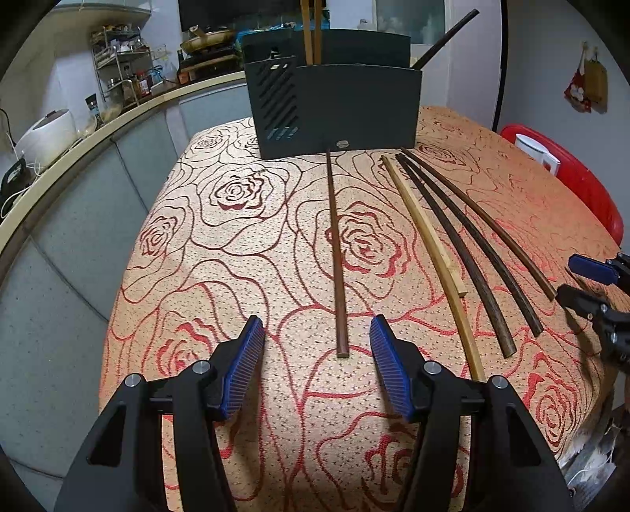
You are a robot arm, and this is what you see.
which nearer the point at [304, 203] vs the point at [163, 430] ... point at [163, 430]
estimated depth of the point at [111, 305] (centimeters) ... 46.8
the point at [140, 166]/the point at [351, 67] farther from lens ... point at [140, 166]
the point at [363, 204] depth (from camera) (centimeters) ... 20.3
